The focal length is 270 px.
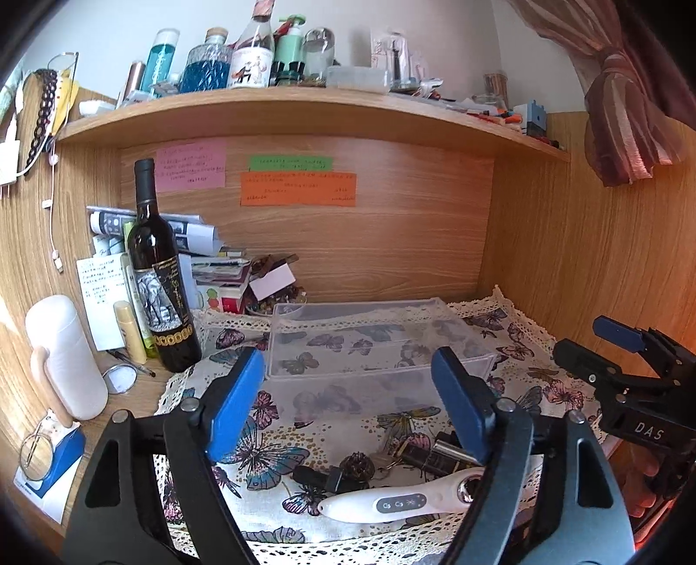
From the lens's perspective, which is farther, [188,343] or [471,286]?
[471,286]

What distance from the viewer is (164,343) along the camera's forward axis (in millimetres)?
290

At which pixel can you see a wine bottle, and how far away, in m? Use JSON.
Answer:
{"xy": [159, 278], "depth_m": 0.266}

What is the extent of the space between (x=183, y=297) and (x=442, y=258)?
0.50 m

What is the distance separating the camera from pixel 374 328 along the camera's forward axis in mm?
459

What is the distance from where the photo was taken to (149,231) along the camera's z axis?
25.2cm

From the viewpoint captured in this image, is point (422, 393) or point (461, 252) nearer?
point (422, 393)

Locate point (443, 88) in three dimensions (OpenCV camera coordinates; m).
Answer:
(0.202, -0.410, 0.436)

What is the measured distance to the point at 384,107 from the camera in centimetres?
23.2

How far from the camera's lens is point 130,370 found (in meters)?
0.29

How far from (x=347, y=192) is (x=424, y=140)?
0.556ft

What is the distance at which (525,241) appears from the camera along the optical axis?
0.44 meters

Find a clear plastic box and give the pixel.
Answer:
[374,348]

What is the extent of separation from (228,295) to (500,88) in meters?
0.64

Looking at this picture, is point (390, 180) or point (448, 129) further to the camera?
point (390, 180)

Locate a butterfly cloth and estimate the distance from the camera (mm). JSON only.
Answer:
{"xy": [279, 452], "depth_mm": 221}

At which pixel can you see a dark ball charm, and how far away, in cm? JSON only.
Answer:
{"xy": [357, 463], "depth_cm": 19.5}

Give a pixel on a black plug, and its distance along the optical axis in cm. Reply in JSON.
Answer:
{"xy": [322, 476], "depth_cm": 18.8}

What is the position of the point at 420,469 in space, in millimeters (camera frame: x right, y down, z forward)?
(70, 185, 208)

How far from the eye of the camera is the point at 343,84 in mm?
207

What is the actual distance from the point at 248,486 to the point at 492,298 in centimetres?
55.5

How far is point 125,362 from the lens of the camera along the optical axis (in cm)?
29.8

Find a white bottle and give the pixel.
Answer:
[65,357]
